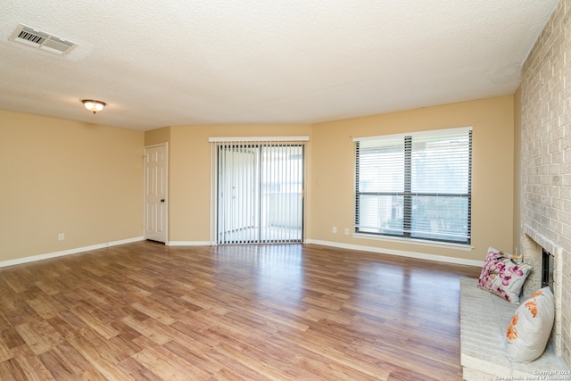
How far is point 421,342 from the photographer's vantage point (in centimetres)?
213

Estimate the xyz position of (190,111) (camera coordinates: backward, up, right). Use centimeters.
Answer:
(-447, 135, -161)

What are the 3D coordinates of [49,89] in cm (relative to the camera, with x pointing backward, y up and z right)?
(-340, 130, -305)

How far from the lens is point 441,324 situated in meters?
2.41

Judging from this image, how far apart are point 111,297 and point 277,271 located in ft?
6.78

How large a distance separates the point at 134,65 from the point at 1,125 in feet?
11.0

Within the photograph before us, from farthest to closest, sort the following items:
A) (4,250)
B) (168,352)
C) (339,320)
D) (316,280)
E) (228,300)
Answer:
(4,250), (316,280), (228,300), (339,320), (168,352)

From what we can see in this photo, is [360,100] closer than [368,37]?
No

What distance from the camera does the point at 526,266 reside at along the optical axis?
8.36ft

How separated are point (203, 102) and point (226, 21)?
2.12 meters

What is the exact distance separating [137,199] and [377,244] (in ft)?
17.6

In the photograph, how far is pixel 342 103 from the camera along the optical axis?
405cm

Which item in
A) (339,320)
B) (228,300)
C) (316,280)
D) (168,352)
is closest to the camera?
(168,352)

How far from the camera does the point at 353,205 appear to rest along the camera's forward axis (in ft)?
16.6

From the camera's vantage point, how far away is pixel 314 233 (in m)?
5.57

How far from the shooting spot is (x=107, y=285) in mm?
3363

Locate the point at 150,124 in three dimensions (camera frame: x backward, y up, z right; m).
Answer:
(-5.45, 1.36, -2.79)

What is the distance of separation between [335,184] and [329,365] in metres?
3.73

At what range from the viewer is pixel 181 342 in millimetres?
2160

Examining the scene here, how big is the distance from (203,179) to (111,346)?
3.78 metres

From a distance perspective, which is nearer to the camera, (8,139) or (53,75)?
(53,75)

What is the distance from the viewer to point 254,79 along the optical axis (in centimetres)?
315
